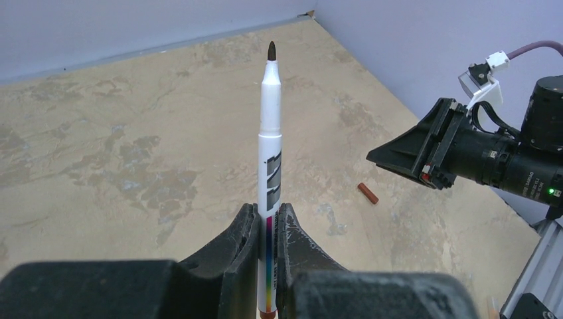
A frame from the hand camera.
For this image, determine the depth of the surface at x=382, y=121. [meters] I'd say 0.601 meters.
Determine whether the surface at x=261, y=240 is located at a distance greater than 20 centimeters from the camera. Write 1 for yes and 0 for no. 0
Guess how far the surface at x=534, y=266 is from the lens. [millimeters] It's roughly 498 millimeters from the lens.
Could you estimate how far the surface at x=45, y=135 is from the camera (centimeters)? 39.7 centimeters from the camera.
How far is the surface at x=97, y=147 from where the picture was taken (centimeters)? Its depth is about 40.8 centimeters.
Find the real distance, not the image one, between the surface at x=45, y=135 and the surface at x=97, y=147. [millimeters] I'd say 69 millimeters.
